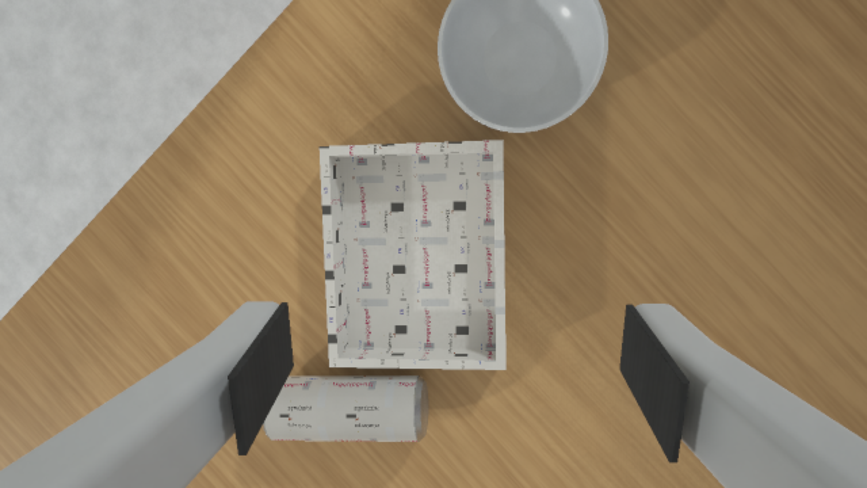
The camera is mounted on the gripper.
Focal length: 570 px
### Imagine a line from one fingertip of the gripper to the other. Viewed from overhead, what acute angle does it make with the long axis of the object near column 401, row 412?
About 3°.

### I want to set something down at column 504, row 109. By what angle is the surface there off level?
About 36°.

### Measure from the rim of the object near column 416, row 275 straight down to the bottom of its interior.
About 1.2in.

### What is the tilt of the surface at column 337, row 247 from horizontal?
About 86°.

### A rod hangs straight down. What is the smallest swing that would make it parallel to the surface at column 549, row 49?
About 88°.

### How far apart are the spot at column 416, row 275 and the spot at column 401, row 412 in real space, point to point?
About 4.4in.

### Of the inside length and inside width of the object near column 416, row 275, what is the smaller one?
About 5.1in.

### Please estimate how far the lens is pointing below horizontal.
About 81°.

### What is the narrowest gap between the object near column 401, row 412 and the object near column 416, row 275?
About 0.5in.

